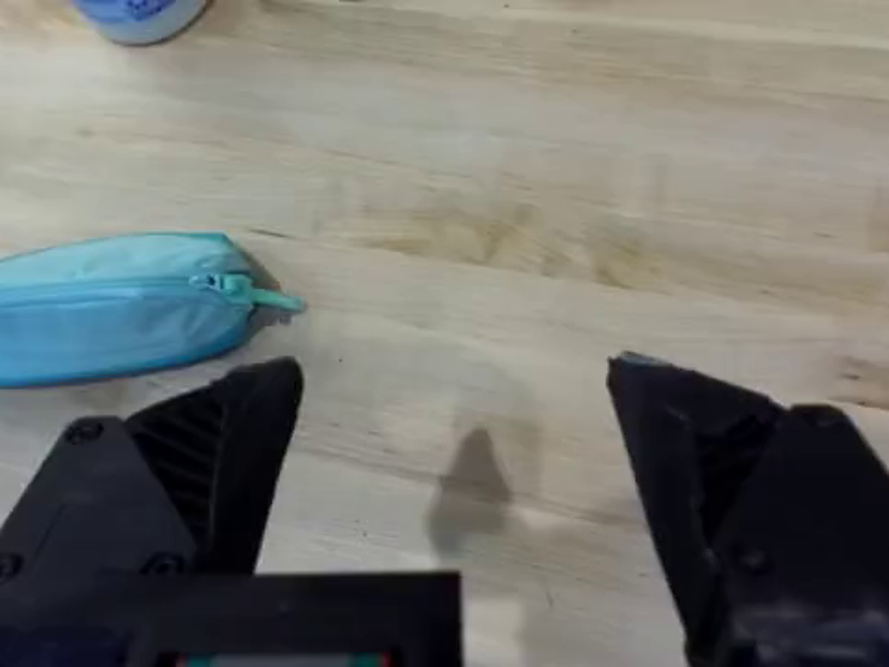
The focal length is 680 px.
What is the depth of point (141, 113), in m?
0.50
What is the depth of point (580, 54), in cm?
45.3
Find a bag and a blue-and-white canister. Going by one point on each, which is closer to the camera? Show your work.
Bag: pixel (99, 308), depth ≈ 36.4 cm
Blue-and-white canister: pixel (143, 28), depth ≈ 49.5 cm
Depths: 36.4 < 49.5
Closer: bag
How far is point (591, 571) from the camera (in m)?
0.36
